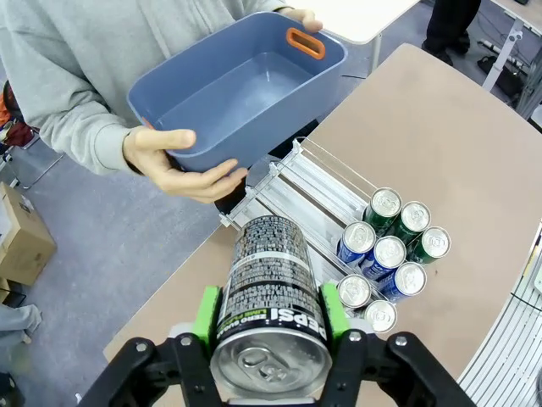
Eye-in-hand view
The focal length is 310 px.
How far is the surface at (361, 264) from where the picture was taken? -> 54.4 centimetres
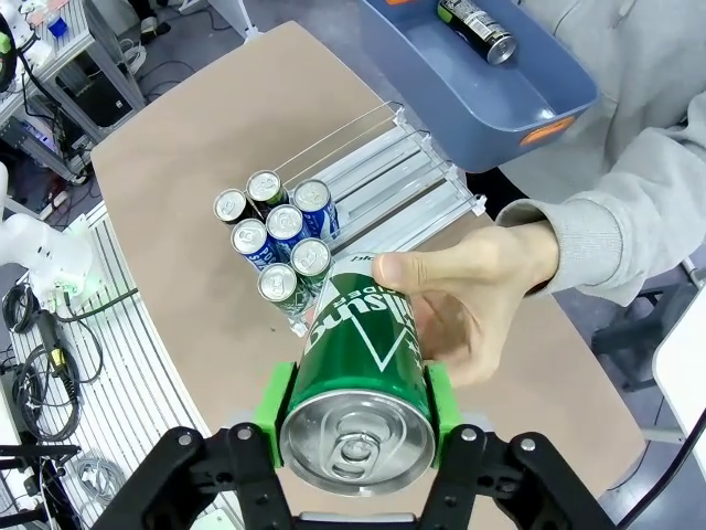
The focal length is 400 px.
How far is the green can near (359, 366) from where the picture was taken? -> 11.4 centimetres
